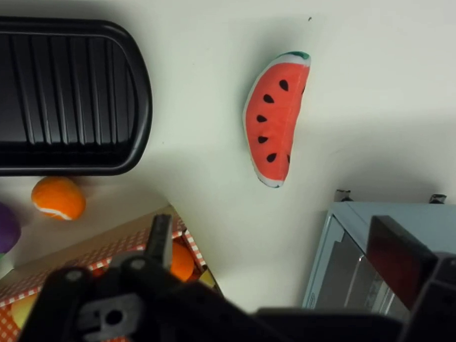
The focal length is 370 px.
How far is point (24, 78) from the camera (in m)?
0.364
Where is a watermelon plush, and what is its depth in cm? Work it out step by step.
Position in the image: (272, 105)
Opposite edges: (258, 176), (284, 53)
Span in the image = √((284 − 258)² + (176 − 53)²) = 126 px
True span ≈ 12.6 cm
Depth = focal length × true span / span in the image = 370 × 12.6 / 126 = 37.0 cm
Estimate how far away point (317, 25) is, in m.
0.372
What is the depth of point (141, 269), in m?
0.112
